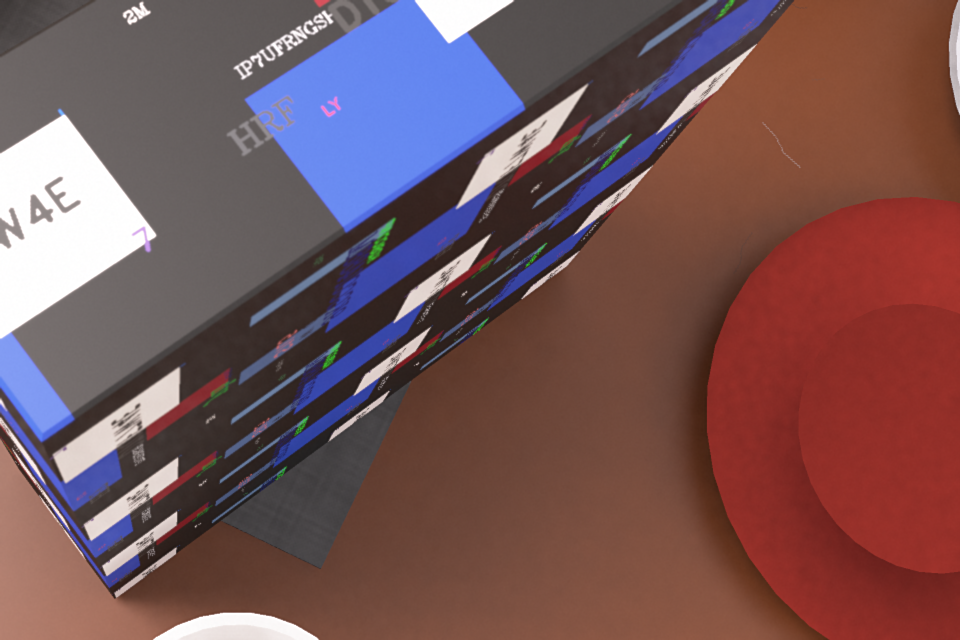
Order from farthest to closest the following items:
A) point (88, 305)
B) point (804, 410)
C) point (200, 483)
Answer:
point (804, 410) > point (200, 483) > point (88, 305)

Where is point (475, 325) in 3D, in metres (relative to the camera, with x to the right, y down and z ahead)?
(-0.001, 0.002, 0.509)

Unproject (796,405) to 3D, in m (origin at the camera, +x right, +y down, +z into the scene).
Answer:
(0.113, 0.030, 0.548)

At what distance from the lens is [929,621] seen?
53.0cm

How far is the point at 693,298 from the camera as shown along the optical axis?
0.556 m

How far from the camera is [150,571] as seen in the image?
49.0cm

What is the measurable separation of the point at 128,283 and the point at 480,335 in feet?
1.039

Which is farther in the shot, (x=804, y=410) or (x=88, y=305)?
(x=804, y=410)

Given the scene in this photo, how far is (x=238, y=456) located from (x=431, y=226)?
0.415 feet

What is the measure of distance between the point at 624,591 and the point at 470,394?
0.085 meters

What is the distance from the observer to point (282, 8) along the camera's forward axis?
24.1 centimetres

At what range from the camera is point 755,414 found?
0.537m

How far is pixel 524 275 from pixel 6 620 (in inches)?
7.70

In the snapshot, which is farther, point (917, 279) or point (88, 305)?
point (917, 279)

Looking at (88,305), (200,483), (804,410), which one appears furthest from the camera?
(804,410)

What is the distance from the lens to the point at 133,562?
1.423ft

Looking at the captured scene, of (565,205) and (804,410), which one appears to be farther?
(804,410)

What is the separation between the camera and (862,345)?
1.836 feet

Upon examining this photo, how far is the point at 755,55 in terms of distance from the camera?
586 mm

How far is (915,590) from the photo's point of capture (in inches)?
21.10

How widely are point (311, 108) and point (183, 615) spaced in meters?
0.295

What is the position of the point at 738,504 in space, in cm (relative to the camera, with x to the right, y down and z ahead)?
(8.8, 6.3, 52.5)

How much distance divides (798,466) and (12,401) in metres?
0.371
